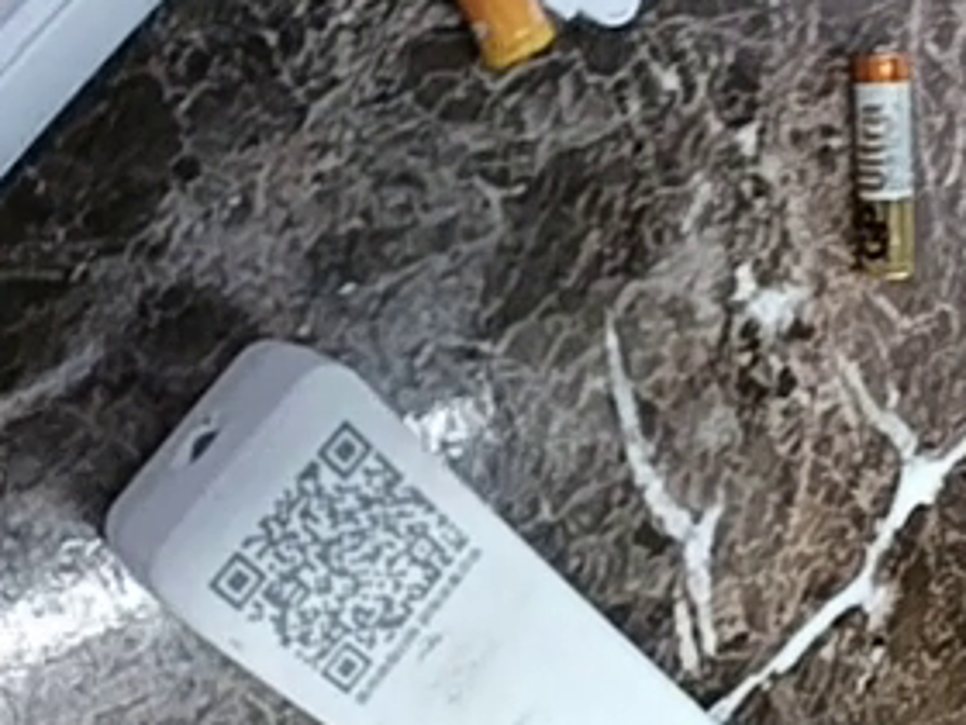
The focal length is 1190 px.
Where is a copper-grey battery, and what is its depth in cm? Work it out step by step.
Pixel: (881, 74)
Edge pixels: (880, 49), (887, 277)
Apparent size = sqrt((887 - 880)^2 + (277 - 49)^2) = 228 px
True size: about 4.2 cm
Distance = focal length * true size / apparent size = 1190 * 4.2 / 228 = 21.9 cm
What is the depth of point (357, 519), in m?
0.136
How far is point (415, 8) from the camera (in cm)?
15.9
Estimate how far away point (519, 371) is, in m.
0.175
